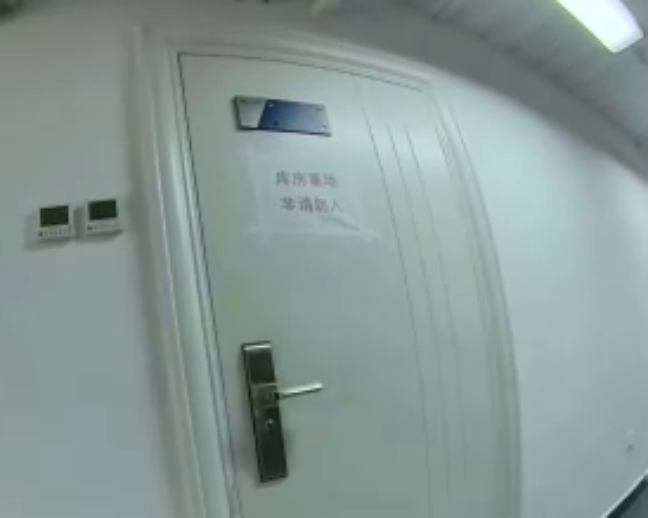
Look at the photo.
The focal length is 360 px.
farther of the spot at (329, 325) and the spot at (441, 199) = The spot at (441, 199).
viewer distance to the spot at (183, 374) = 27 inches.
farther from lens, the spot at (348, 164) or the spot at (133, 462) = The spot at (348, 164).
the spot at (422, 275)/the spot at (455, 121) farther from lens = The spot at (455, 121).
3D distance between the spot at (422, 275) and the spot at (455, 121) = 26 inches.
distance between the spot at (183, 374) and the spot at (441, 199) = 37 inches.
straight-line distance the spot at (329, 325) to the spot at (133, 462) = 22 inches.
